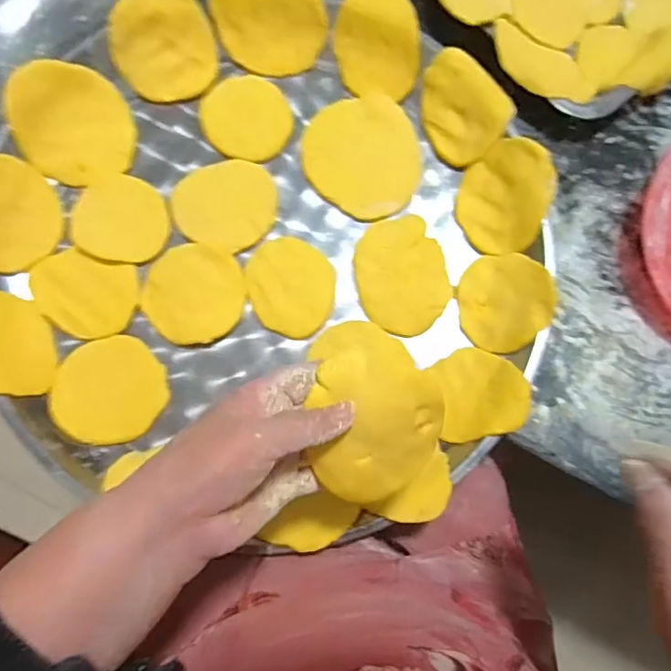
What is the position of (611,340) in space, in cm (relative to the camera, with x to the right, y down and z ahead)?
(24.2, 0.4, 42.3)

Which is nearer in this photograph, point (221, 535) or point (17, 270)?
point (221, 535)

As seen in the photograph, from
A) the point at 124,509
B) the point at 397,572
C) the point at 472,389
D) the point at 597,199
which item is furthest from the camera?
the point at 597,199

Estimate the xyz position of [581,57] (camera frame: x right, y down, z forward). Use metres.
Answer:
(0.225, -0.245, 0.479)

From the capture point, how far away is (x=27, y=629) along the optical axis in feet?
0.736

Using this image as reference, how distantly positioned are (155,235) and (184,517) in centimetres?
27.9

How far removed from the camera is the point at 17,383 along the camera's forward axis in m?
0.430

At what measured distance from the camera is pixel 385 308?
17.11 inches

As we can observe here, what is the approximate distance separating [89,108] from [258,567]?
1.265 ft

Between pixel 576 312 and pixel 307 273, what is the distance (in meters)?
0.233

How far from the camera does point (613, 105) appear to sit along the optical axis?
0.447m

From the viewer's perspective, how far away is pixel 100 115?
0.483m

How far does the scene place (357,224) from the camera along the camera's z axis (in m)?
0.457

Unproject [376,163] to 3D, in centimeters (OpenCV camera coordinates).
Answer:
(4.0, -14.1, 46.6)

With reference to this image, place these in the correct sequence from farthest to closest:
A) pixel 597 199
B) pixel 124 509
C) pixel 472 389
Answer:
pixel 597 199
pixel 472 389
pixel 124 509

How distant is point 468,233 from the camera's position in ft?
1.486

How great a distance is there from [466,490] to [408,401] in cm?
18.5

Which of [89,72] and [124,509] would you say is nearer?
[124,509]

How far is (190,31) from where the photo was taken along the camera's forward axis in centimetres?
48.6

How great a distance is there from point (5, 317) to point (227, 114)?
23.6 centimetres

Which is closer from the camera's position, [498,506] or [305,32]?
[498,506]

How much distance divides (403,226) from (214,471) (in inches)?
11.00

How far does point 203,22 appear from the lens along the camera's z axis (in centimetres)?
48.8
